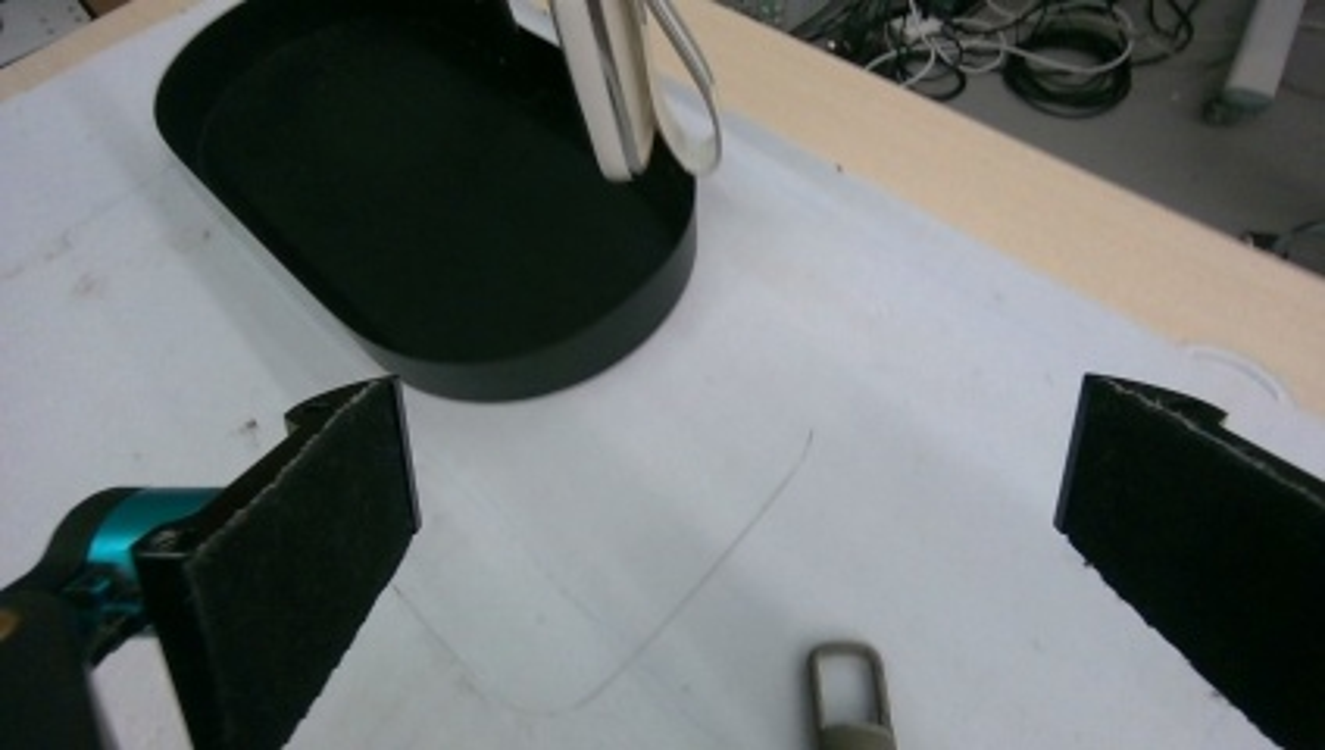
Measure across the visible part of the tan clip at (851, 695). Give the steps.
Real span ≈ 2.1 cm
Edge pixels: (809, 699), (887, 692)
Apparent span = √((887 − 809)² + (699 − 692)²) = 78 px
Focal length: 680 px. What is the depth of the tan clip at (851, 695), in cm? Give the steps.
Depth = focal length × real span / apparent span = 680 × 2.1 / 78 = 18.3 cm
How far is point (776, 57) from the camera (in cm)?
36.8
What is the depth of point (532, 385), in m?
0.24
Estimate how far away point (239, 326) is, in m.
0.28
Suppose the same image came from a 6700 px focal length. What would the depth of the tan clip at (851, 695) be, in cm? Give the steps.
Depth = focal length × real span / apparent span = 6700 × 2.1 / 78 = 180.4 cm
